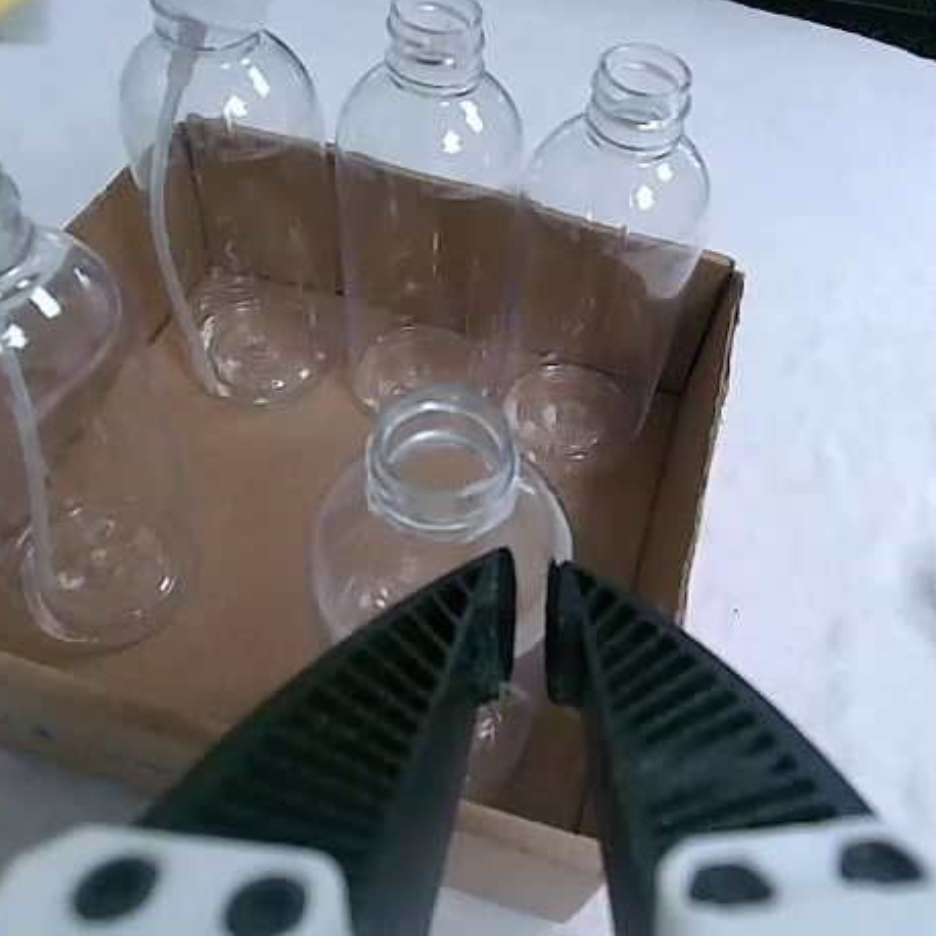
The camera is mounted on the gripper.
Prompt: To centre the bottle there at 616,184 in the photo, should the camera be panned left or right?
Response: Right

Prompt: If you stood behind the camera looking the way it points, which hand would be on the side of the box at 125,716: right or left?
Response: Left

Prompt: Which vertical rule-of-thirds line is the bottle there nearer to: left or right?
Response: Right

